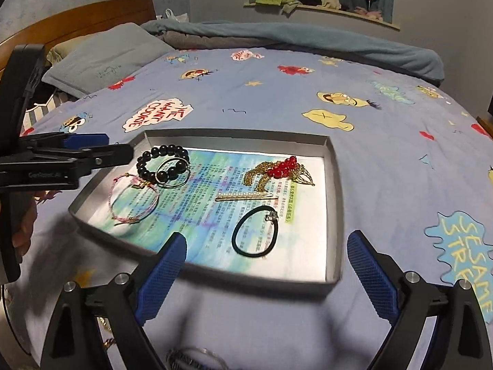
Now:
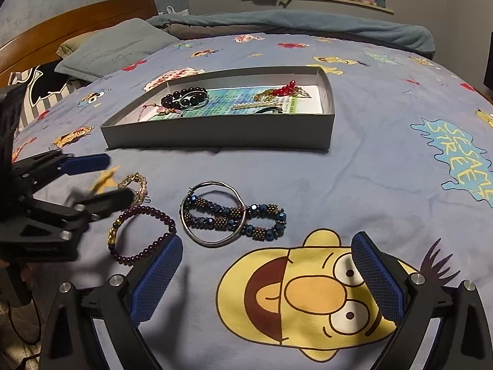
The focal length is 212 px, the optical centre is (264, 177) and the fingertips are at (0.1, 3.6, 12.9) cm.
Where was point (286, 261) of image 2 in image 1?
out of view
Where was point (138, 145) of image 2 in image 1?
[105, 240]
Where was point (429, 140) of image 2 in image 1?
[440, 252]
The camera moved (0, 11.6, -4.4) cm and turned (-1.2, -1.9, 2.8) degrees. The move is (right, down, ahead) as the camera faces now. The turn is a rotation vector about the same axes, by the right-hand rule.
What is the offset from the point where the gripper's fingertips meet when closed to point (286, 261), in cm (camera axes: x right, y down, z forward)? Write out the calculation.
In image 1: out of view, so can't triangulate
Estimated depth ~ 12.6 cm
Right of the camera ~ 1.4 cm
Down from the camera ~ 5.3 cm
Offset = (right, down, depth) - fingertips = (1.4, 5.3, 12.6) - (0.1, 3.6, 12.9) = (1.3, 1.7, -0.3) cm
Between the fingers? maybe
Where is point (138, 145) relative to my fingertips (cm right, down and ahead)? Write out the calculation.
In image 1: (105, 240)
Lens distortion: too large to triangulate
Estimated depth ~ 22.5 cm
Right of the camera ~ -15.5 cm
Down from the camera ~ -4.0 cm
Offset = (right, down, depth) - fingertips = (-15.5, -4.0, 22.5) - (0.1, 3.6, 12.9) = (-15.6, -7.6, 9.6) cm
Between the fingers? no
